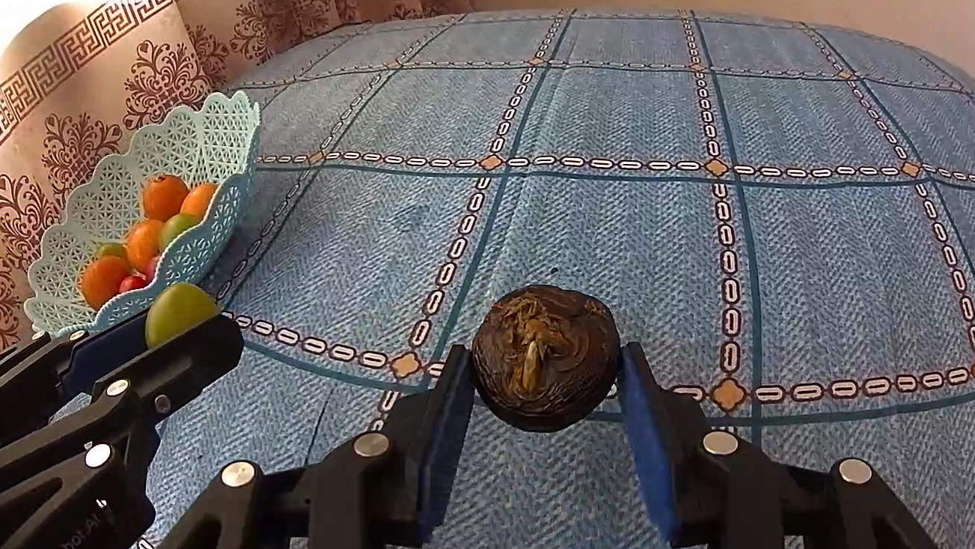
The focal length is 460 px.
**Which is farther away in this picture, the dark brown wrinkled fruit or the blue checked cloth?**
the blue checked cloth

**Estimate the true distance between the basket near [211, 141] and the dark brown wrinkled fruit near [548, 344].**
0.326 metres

**narrower than 0.015 metres, the dark brown wrinkled fruit?**
no

